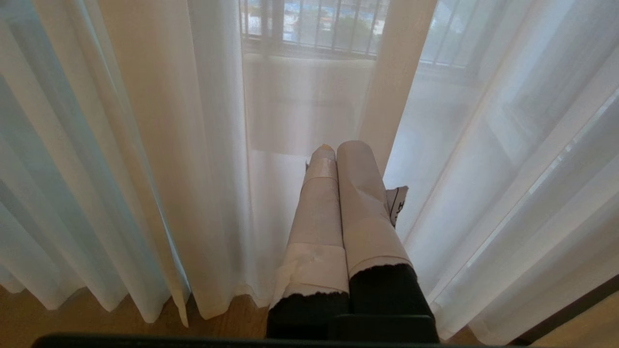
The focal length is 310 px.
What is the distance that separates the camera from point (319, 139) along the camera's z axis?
2.057 ft
